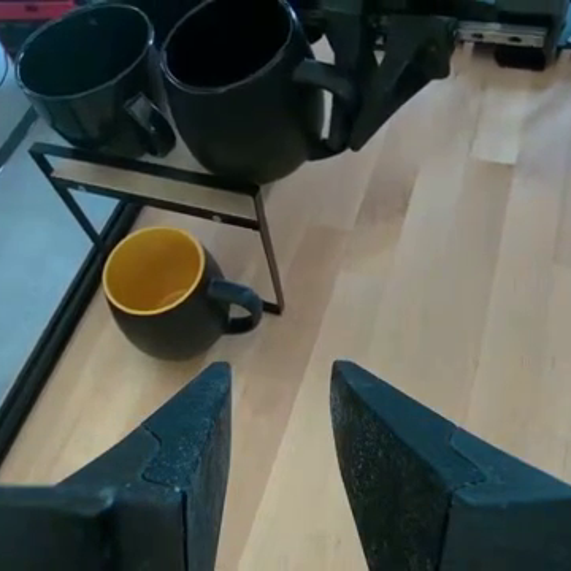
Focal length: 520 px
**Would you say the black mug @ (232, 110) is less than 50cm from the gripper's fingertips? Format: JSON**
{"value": true}

